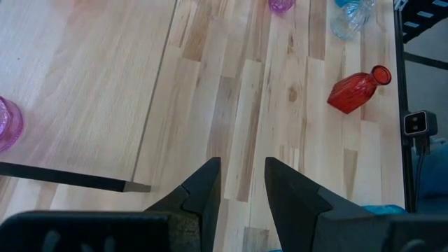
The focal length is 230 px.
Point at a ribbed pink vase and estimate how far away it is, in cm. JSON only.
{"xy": [11, 118], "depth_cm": 22.4}
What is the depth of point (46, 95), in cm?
25.0
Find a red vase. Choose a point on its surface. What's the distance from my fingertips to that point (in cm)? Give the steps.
Where the fingertips would meet: pixel (246, 167), depth ~ 11.0 cm
Red vase: pixel (353, 90), depth ~ 42.5 cm
Forward = object depth - fingertip depth = 42.5 - 11.0 = 31.5 cm
Right of the fingertips ~ 23.2 cm
Down from the fingertips ~ -9.0 cm
Distance = sqrt(forward**2 + right**2 + down**2) = sqrt(31.5**2 + 23.2**2 + (-9.0)**2) = 40.1 cm
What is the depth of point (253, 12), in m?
0.51
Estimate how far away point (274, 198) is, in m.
0.09
